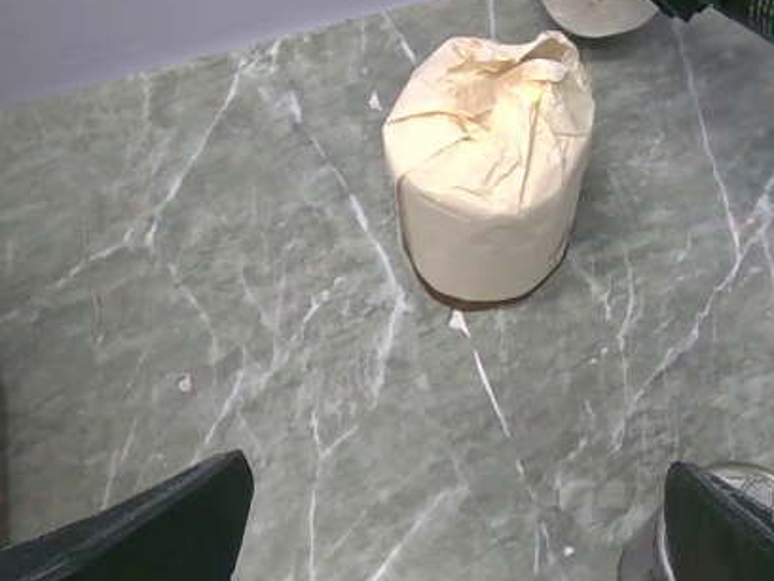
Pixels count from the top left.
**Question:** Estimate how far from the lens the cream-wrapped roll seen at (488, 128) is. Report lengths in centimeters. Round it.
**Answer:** Estimated at 39 centimeters.

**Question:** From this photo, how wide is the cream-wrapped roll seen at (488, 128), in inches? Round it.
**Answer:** Somewhere near 4 inches.

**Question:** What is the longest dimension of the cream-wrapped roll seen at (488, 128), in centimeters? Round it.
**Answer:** It's 15 centimeters long.

